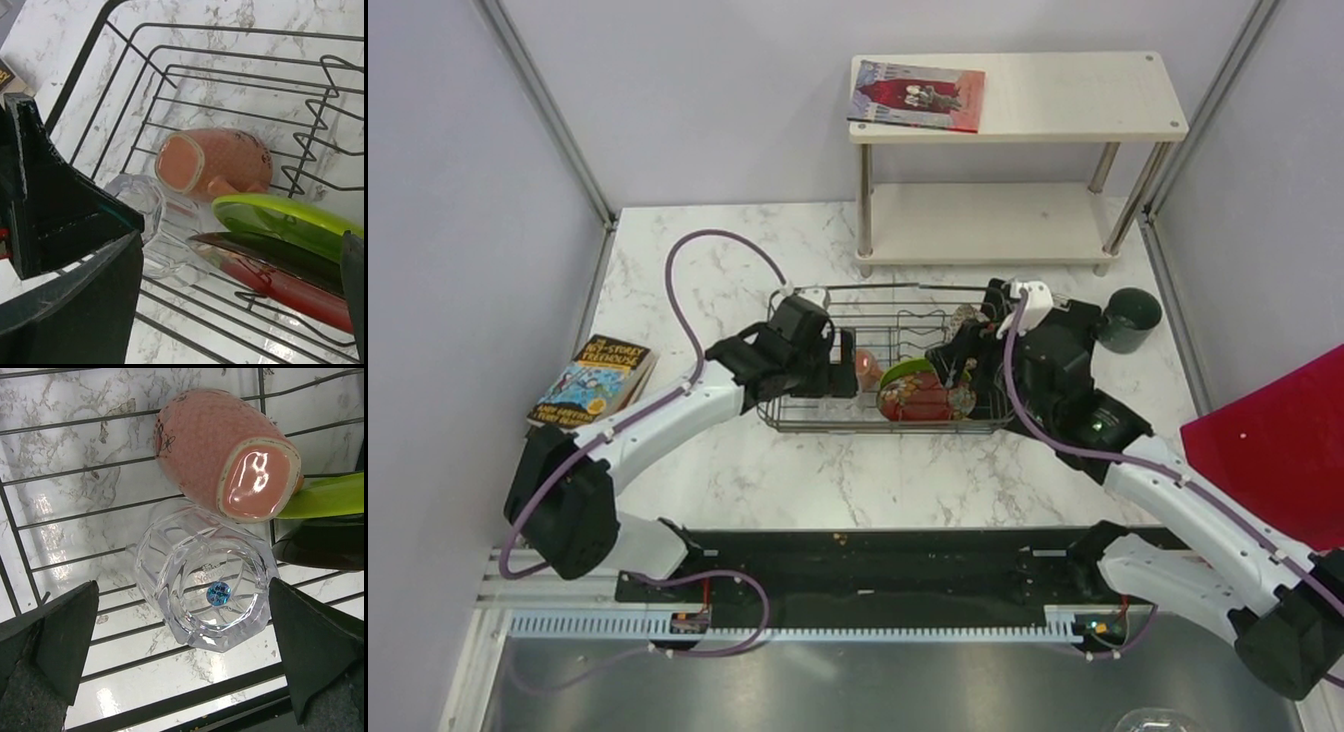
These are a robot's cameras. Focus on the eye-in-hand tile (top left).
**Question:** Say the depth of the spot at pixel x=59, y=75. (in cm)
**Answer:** Roughly 62 cm.

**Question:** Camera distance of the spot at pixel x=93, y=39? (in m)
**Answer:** Roughly 0.42 m.

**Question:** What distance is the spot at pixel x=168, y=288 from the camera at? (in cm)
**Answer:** Roughly 41 cm.

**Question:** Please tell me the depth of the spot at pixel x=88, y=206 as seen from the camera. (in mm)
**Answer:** Roughly 271 mm.

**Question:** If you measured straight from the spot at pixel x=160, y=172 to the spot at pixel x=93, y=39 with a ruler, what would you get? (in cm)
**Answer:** Roughly 17 cm.

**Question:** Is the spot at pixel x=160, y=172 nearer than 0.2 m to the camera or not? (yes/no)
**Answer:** No.

